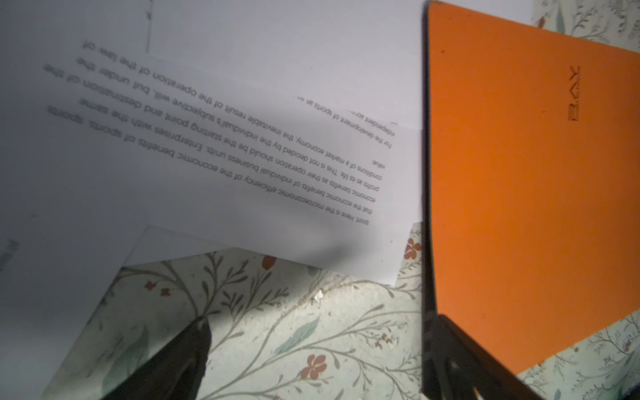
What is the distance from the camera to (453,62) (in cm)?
13.5

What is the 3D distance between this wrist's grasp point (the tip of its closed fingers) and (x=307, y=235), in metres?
0.040

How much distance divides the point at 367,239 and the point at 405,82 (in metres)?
0.087

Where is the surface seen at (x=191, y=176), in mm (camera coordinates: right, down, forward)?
(-55, -9, 95)

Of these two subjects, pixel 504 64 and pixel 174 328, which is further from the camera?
pixel 504 64

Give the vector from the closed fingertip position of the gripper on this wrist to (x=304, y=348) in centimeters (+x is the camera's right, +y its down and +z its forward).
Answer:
(-0.8, 2.5, 2.9)

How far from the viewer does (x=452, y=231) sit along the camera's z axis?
0.144 m

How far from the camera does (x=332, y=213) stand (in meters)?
0.120

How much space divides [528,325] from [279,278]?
0.653 ft

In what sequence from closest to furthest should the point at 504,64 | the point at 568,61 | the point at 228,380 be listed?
the point at 228,380
the point at 504,64
the point at 568,61

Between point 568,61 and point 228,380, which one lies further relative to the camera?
point 568,61

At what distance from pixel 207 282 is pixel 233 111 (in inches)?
2.84

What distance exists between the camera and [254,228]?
106 mm

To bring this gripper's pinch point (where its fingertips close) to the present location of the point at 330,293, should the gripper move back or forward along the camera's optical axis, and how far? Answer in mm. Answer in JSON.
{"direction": "forward", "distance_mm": 31}

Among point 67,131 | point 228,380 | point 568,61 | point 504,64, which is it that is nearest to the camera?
point 67,131

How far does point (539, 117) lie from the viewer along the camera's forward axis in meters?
0.167

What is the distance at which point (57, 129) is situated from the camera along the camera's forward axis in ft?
0.262

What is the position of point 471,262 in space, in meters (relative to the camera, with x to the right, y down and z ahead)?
(0.102, 0.040, 0.151)

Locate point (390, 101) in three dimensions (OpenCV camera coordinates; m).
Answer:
(0.039, -0.051, 0.125)

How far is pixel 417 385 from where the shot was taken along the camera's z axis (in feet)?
0.513

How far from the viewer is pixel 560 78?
174mm

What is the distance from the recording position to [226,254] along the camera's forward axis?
0.103 meters

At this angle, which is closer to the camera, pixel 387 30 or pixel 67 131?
pixel 67 131

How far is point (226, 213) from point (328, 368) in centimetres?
10.2

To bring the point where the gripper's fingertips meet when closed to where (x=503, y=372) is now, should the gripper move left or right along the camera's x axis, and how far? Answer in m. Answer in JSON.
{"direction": "right", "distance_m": 0.053}

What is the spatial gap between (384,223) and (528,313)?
0.482 feet

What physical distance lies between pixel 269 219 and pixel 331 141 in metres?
0.049
